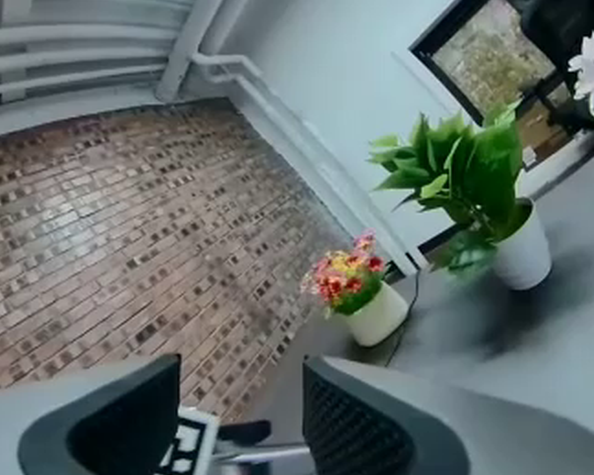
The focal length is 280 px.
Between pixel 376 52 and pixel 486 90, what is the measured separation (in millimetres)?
926

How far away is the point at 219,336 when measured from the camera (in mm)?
1332

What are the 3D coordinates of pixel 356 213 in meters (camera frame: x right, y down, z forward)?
(0.488, -0.191, 2.270)

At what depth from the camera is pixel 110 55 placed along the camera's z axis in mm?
1290

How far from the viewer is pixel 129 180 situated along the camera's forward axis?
138.6 cm

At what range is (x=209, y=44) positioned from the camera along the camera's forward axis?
175.8cm

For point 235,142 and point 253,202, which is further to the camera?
point 235,142

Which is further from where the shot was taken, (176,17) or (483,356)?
(176,17)

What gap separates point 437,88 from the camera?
183.3 cm

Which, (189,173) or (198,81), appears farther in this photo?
(198,81)

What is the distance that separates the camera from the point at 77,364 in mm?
832

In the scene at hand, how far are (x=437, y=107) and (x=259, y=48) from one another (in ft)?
5.12

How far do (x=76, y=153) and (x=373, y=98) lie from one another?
212.1 centimetres

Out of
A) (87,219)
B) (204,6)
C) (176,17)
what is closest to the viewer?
(87,219)

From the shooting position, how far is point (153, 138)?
5.443 feet

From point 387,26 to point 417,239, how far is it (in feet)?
5.60

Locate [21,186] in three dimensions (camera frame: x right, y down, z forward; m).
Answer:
(-1.335, -0.243, 0.927)

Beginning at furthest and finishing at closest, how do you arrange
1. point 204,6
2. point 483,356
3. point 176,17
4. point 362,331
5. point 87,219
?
point 176,17
point 204,6
point 87,219
point 362,331
point 483,356

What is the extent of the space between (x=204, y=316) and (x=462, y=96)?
2.42 metres

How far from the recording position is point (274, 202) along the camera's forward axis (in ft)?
7.08

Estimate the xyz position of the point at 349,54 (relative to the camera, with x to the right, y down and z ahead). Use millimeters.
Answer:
(458, -1420, 1940)

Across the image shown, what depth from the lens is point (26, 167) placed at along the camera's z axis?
0.97 meters

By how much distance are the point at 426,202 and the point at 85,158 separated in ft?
5.47
